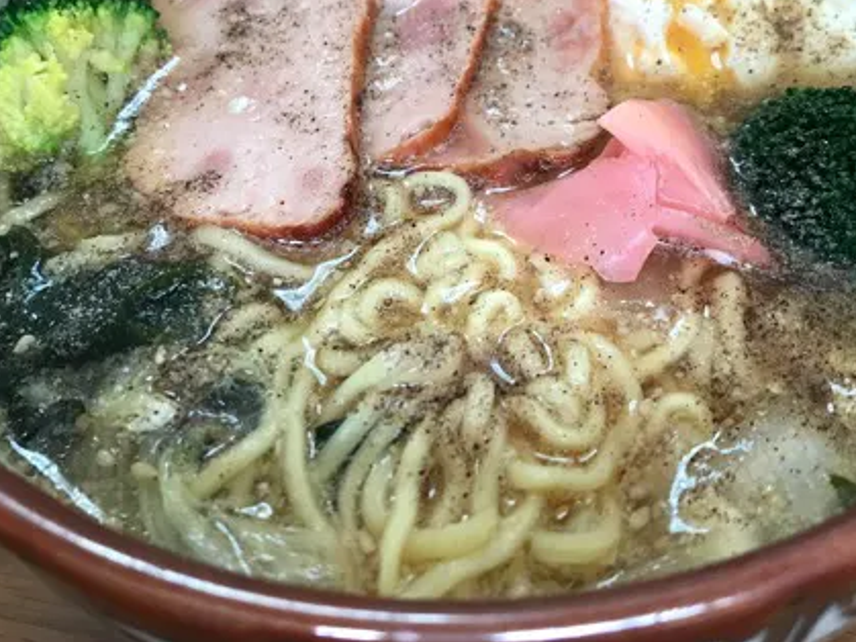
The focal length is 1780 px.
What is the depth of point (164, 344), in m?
0.26
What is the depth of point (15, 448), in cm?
24.6
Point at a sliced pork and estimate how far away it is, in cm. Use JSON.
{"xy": [264, 46], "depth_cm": 29.5}
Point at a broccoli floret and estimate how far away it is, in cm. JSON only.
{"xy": [850, 176], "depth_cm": 26.4}
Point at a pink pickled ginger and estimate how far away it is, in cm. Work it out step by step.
Location: (634, 199)
Endpoints: (497, 221), (724, 182)
Size in pixels = sqrt((724 - 497)^2 + (221 - 182)^2) = 230 px
True size ≈ 3.5 cm
Distance = focal length * true size / size in pixels = 1780 * 3.5 / 230 = 27.1 cm
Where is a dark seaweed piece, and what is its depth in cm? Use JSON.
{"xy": [80, 309], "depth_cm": 26.0}
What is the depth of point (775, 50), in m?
0.29
